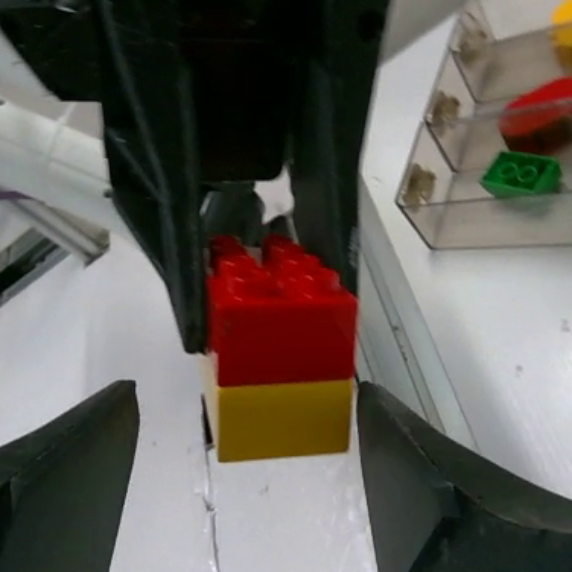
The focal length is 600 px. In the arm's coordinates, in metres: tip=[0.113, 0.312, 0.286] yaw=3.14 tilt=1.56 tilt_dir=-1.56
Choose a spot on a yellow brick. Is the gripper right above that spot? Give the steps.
Yellow brick: at (283, 419)
Going straight down, the gripper lands at: (245, 395)
Error right in the image ≈ 0.010 m
Error up in the image ≈ -0.009 m
Image right, in the arm's axes = (cos(yaw), sin(yaw)) = (cos(3.14), sin(3.14)) = (-1.000, 0.002)
Image up, in the arm's axes = (-sin(yaw), cos(yaw)) = (-0.002, -1.000)
Move = error right × image right + error up × image up = 0.010 × (-1.000, 0.002) + (-0.009) × (-0.002, -1.000) = (-0.010, 0.009) m
New position = tip + move = (0.113, 0.312) + (-0.010, 0.009) = (0.103, 0.321) m
Distance to move = √((-0.010)² + 0.009²) = 0.013 m
Lined up (within 0.02 m)? 0.013 < 0.02, so yes
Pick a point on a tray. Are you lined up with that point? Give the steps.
Tray: at (486, 219)
Going straight down, the gripper lands at: (245, 395)
Error right in the image ≈ 0.042 m
Error up in the image ≈ 0.243 m
Image right, in the arm's axes = (cos(yaw), sin(yaw)) = (cos(3.14), sin(3.14)) = (-1.000, 0.002)
Image up, in the arm's axes = (-sin(yaw), cos(yaw)) = (-0.002, -1.000)
Move = error right × image right + error up × image up = 0.042 × (-1.000, 0.002) + 0.243 × (-0.002, -1.000) = (-0.042, -0.243) m
New position = tip + move = (0.113, 0.312) + (-0.042, -0.243) = (0.071, 0.069) m
Distance to move = √((-0.042)² + (-0.243)²) = 0.247 m
Lined up (within 0.02 m)? 0.247 ≥ 0.02, so no
